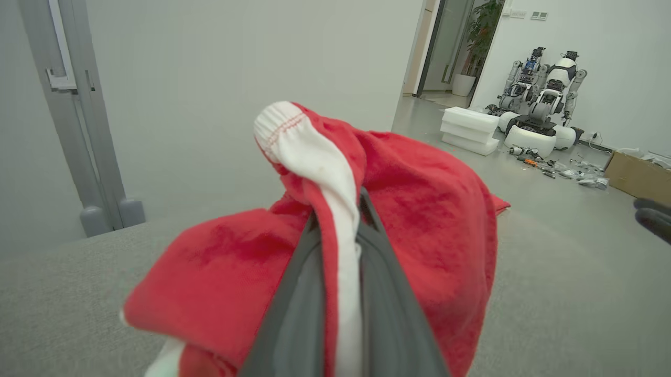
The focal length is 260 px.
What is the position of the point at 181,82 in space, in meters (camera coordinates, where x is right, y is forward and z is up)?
(-0.321, 0.525, 0.204)

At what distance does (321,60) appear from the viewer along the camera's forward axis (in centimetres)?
73.6

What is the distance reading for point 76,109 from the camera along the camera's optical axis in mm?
430

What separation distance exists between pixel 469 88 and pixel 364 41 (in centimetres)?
417.3

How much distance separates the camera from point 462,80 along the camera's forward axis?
14.056ft

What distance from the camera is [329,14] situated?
2.264 ft

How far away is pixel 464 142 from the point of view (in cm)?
194.9

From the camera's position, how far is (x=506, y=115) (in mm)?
2527

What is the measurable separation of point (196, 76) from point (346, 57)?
450mm

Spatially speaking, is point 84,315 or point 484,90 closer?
point 84,315

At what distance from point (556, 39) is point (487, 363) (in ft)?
11.720

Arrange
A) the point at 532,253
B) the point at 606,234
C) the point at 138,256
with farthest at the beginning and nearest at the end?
1. the point at 606,234
2. the point at 532,253
3. the point at 138,256

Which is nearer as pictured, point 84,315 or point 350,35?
point 84,315

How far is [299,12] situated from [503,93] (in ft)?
10.633

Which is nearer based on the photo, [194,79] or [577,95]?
[194,79]

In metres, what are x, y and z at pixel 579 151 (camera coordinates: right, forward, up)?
(2.393, 2.411, 0.288)

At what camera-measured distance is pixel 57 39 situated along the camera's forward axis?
0.376m

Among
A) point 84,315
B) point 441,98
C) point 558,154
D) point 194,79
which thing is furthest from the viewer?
point 441,98

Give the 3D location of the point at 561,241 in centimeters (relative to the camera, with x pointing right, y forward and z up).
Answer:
(38.6, 42.1, -10.4)

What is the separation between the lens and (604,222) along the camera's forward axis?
1.236 metres

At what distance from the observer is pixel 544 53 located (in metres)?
2.643

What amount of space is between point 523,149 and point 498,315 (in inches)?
91.60

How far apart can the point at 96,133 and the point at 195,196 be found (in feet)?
0.809
